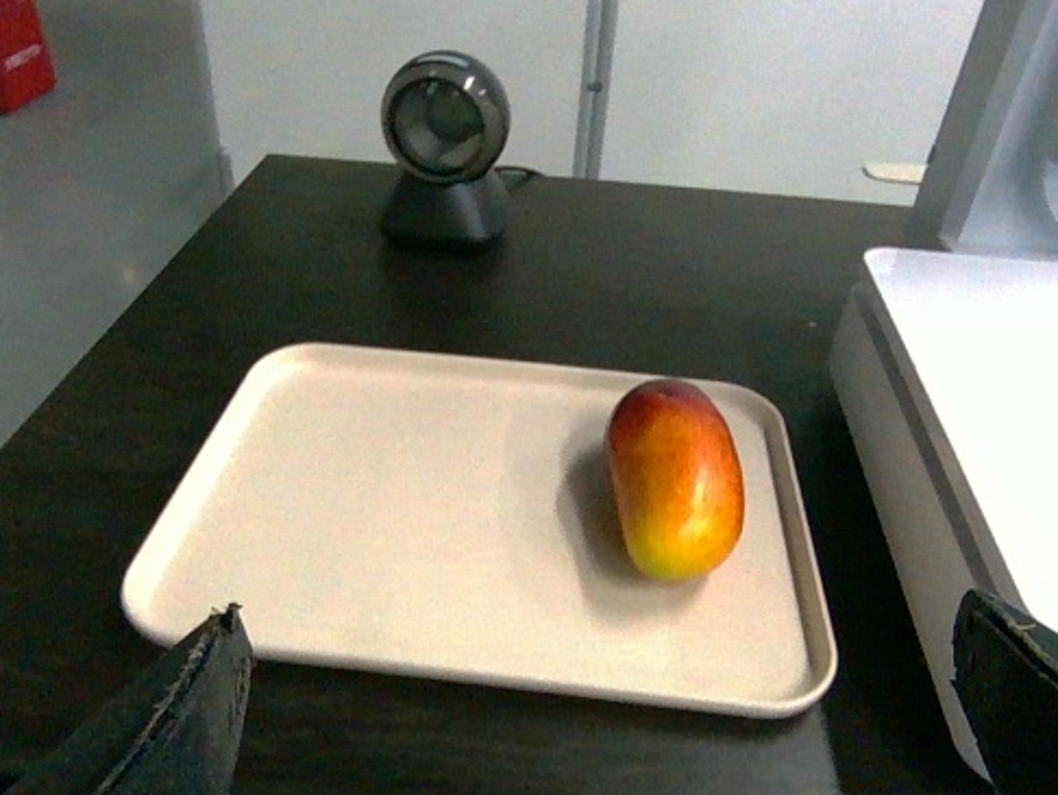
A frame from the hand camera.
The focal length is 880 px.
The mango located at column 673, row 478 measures 58 mm across.
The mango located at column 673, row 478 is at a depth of 381 mm.
